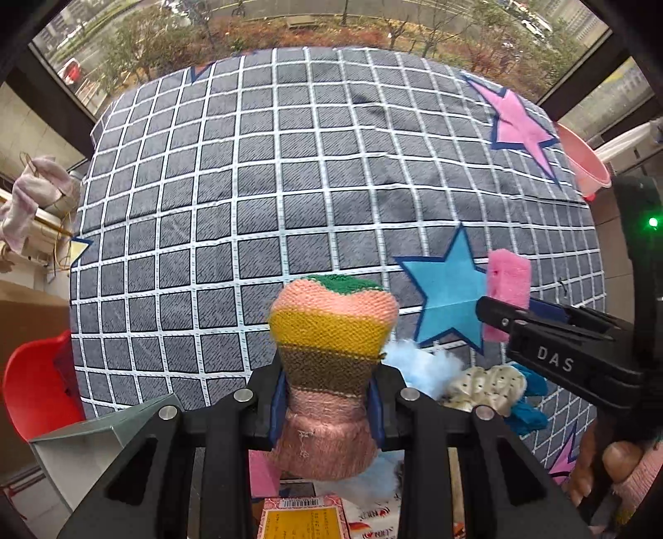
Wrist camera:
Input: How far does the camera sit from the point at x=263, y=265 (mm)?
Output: around 209 millimetres
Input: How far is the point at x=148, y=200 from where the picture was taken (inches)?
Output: around 8.3 inches
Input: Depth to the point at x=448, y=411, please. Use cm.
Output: around 7.3 centimetres
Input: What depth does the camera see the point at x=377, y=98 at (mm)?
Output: around 237 millimetres
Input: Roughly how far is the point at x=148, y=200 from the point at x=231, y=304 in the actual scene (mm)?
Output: around 149 millimetres
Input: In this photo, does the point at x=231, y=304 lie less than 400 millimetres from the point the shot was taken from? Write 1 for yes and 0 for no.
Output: 1
